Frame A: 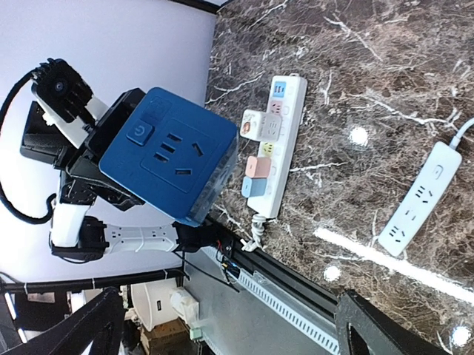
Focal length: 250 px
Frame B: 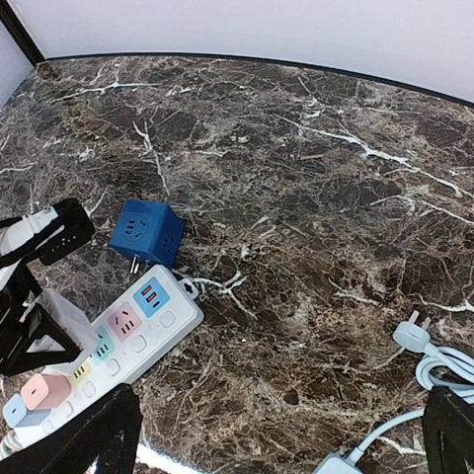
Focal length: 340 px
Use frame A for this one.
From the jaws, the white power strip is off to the right as seen in the photo.
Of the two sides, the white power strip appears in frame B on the left.
